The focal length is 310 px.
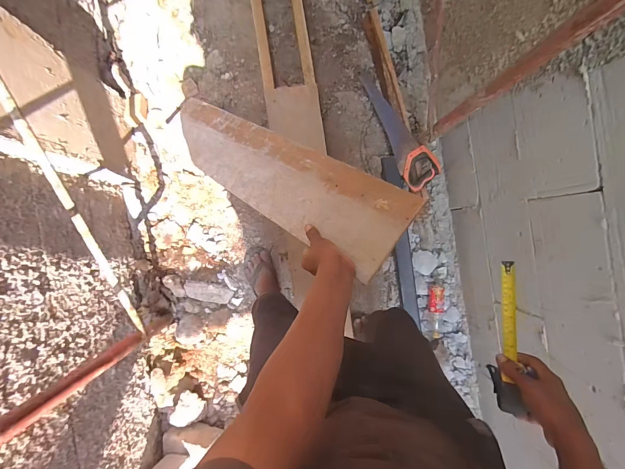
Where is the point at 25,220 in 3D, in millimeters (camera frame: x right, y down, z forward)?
(-661, -33, 721)

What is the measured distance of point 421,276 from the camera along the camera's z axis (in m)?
1.163

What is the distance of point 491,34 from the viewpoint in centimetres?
77.6

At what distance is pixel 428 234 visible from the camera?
1164mm

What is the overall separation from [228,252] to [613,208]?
3.422 ft

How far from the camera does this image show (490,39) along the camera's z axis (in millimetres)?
784

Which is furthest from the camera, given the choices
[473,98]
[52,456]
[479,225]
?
[479,225]

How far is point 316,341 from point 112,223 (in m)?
0.928

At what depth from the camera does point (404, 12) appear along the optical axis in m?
1.097

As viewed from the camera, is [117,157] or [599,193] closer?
[599,193]

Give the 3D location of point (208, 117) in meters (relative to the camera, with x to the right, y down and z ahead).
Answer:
(-0.294, -0.330, 0.886)

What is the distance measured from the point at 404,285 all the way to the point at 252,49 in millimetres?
993

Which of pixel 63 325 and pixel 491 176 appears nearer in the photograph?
pixel 63 325

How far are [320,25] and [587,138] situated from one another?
0.890 m

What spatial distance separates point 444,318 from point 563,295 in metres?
0.506

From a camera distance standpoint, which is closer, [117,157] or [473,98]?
[473,98]

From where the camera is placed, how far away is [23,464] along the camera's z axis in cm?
63.0

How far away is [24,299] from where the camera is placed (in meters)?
0.689

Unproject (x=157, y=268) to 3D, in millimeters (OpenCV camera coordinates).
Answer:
(-565, 126, 1144)

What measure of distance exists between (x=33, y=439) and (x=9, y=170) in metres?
0.582

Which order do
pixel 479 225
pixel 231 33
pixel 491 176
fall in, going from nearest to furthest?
pixel 491 176
pixel 479 225
pixel 231 33

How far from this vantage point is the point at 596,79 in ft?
1.792

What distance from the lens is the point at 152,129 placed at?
3.583ft
